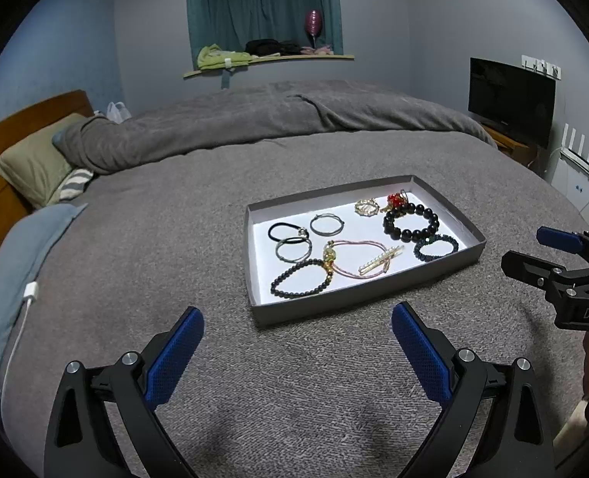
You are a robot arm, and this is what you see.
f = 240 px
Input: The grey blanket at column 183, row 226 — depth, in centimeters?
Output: Approx. 38.3 cm.
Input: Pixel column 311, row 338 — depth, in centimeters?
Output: Approx. 20.8 cm.
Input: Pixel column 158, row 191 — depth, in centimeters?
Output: Approx. 51.6 cm.
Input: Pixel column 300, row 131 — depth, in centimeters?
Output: Approx. 70.6 cm.
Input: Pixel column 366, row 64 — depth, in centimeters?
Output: Approx. 183.7 cm.
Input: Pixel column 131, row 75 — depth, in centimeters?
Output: Approx. 145.0 cm.
